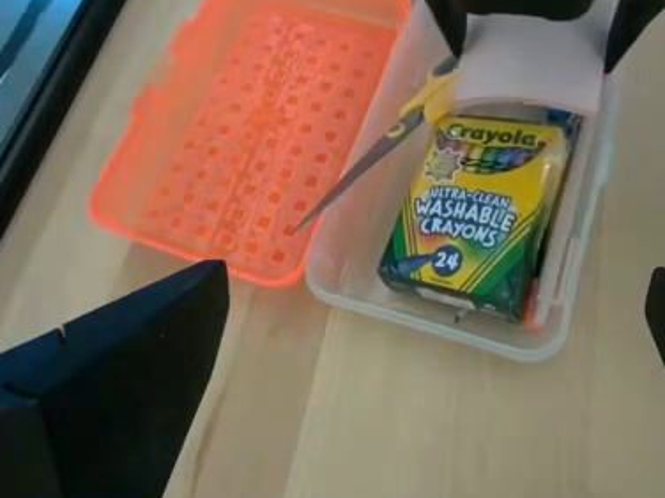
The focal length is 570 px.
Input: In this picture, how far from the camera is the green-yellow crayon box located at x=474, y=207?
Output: ~28.8 cm
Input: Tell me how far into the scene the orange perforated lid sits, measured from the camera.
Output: ~38.2 cm
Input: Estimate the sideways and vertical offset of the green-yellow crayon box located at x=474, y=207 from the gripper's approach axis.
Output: 3.3 cm to the right, 4.9 cm down
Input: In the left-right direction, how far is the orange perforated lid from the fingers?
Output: 9.5 cm to the left
